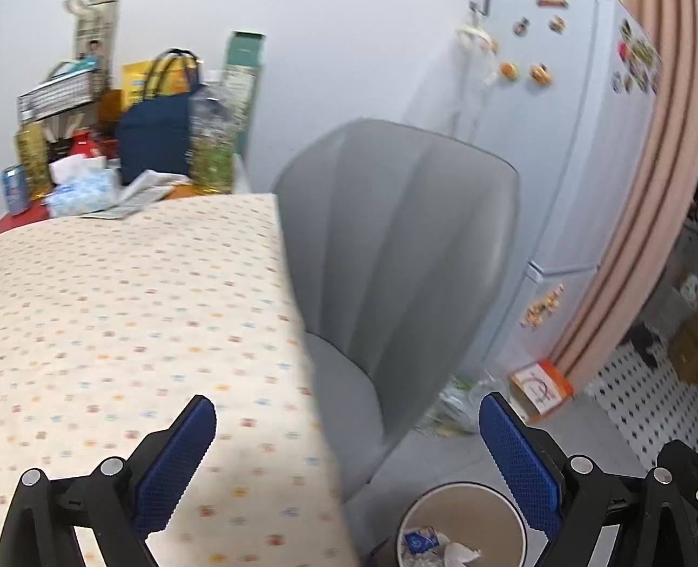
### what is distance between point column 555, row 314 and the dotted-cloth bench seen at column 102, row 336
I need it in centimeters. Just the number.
125.1

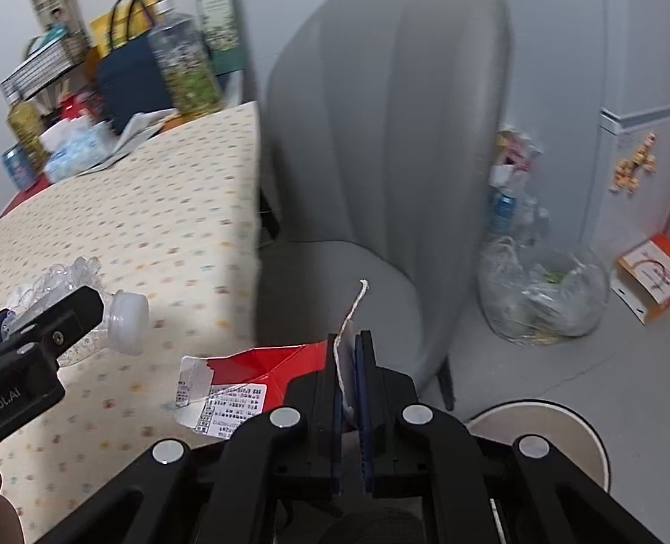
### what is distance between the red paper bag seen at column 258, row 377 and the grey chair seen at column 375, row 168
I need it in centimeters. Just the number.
50.4

